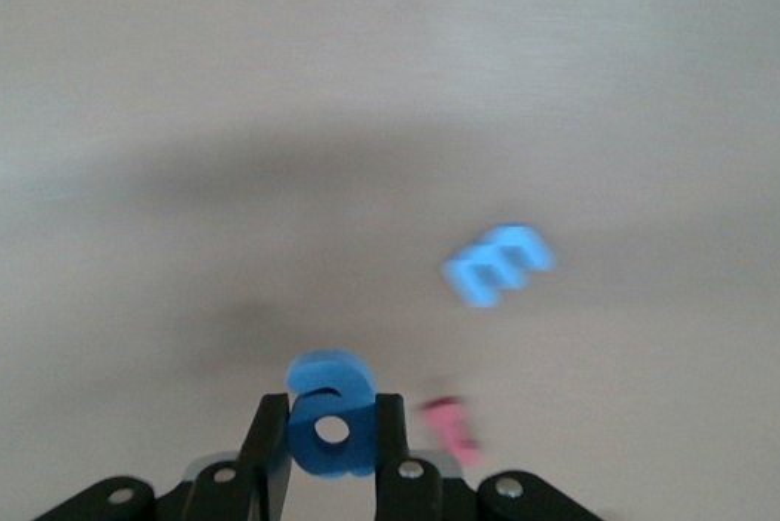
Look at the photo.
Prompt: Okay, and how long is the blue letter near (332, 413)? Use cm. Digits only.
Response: 3.3

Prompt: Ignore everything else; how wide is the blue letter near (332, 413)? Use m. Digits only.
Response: 0.023

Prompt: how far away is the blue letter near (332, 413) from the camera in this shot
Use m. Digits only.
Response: 0.150

